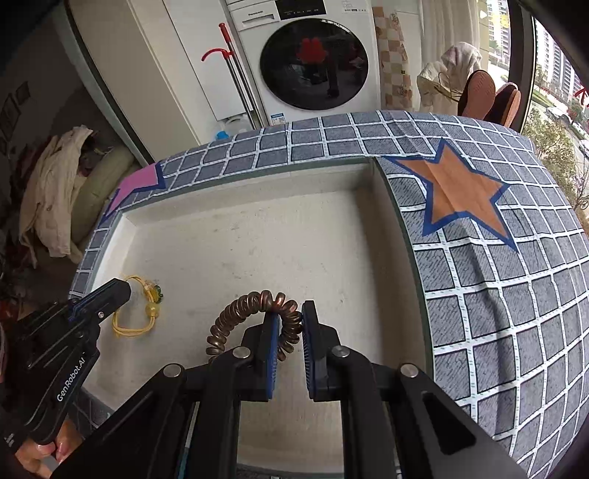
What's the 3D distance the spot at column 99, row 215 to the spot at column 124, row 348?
32.7 in
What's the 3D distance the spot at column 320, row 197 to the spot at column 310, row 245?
2.0 in
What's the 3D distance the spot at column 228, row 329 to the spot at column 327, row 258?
3.3 in
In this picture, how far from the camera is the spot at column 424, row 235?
6.1 in
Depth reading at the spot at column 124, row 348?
6.2 in
